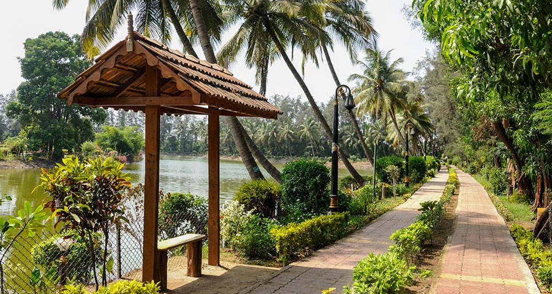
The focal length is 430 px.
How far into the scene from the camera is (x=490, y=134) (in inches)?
833

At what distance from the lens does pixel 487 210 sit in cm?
1578

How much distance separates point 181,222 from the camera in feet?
31.3

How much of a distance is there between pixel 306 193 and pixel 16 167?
35.3m

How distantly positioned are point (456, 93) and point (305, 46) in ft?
26.7

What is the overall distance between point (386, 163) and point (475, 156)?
17.0 m

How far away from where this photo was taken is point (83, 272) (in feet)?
21.9

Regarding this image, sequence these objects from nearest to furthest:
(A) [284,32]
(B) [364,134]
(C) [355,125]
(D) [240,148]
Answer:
(D) [240,148], (A) [284,32], (C) [355,125], (B) [364,134]

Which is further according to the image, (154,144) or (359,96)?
(359,96)

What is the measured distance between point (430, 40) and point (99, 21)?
37.1 feet

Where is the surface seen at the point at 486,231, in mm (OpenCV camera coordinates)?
(5477, 2181, 11319)

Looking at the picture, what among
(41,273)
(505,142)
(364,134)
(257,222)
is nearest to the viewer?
(41,273)

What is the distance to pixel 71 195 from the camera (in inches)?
188

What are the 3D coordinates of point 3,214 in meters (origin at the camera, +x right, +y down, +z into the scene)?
(-9.40, 2.32, 14.84)

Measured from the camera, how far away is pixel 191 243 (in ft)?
21.2

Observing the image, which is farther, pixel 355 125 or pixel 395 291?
pixel 355 125

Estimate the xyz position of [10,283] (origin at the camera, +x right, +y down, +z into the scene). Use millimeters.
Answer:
(-4548, 2340, 7369)

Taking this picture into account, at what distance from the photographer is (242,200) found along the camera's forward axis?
980 cm

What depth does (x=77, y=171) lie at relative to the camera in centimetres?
489

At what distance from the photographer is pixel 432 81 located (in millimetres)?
38430

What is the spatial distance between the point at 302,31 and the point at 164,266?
14.2m

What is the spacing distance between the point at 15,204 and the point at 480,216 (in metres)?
17.5

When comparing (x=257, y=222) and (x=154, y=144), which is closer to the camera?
(x=154, y=144)
